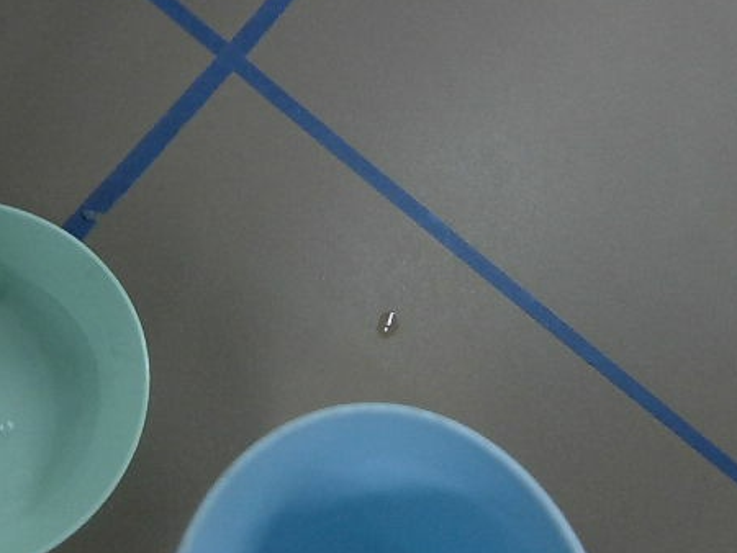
> What depth does the camera see pixel [474, 133] at? Use centimetres. Just the number.
41
> Is pixel [236, 38] nearer to the point the photo was taken from than pixel [66, 144]? (Y/N)
N
> How much distance separates the camera from pixel [400, 141]? Use centimetres. Just the number.
38
> Depth reading at pixel [623, 316]? Use centimetres. Just the number.
42
> Is pixel [474, 267] at a shallower depth than pixel [43, 94]? (Y/N)
N
> how far apart pixel [236, 38] and pixel [43, 94]
Use centimetres. Just the number.
10
> Distance, pixel [474, 267] to pixel [623, 316]? Use centimetres. Just the number.
9
